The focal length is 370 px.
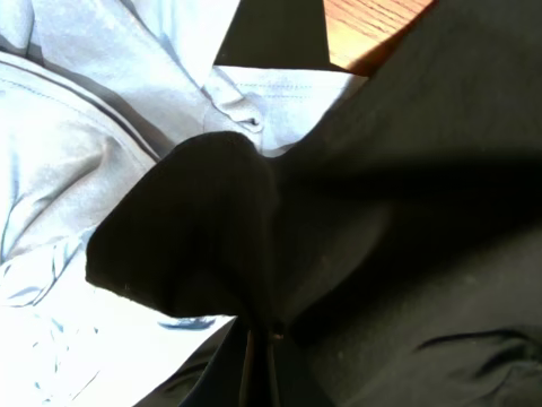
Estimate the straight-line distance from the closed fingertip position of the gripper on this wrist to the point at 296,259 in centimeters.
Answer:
15.4

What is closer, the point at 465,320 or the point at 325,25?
the point at 325,25

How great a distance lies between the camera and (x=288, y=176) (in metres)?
0.24

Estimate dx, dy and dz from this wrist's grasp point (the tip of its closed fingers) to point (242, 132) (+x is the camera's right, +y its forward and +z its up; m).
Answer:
(-0.013, 0.117, 0.075)

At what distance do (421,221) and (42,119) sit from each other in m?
0.26

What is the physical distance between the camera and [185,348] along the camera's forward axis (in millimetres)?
281

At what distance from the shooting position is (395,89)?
23.0 centimetres

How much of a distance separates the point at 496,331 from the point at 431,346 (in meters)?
0.06

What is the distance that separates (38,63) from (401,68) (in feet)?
0.69

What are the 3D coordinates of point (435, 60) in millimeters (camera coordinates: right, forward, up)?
(102, 230, 89)

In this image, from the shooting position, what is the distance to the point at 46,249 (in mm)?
223

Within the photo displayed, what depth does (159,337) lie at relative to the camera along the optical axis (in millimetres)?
269

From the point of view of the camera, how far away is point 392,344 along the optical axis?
0.28m

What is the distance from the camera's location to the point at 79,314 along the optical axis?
24.5 centimetres

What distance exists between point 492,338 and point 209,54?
1.033 ft

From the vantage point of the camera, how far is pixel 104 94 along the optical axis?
0.665ft

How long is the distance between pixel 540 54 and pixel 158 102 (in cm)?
23.9

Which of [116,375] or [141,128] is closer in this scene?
[141,128]

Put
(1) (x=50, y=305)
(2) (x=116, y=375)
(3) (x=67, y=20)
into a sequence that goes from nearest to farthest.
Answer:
1. (3) (x=67, y=20)
2. (1) (x=50, y=305)
3. (2) (x=116, y=375)

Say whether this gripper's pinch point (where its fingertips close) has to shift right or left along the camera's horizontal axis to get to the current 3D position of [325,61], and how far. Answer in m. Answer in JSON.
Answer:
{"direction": "right", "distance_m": 0.036}

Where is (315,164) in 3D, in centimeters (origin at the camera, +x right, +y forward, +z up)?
(2.9, 24.2, 2.6)

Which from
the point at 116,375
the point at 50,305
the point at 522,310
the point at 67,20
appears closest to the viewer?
the point at 67,20

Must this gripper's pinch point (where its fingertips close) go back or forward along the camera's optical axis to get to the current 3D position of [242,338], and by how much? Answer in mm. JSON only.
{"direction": "back", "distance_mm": 17}

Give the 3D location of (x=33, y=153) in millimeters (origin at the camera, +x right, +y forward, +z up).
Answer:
(-141, 212, 30)

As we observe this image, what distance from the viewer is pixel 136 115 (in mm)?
207

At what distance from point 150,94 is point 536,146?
0.26 metres

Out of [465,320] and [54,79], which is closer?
[54,79]
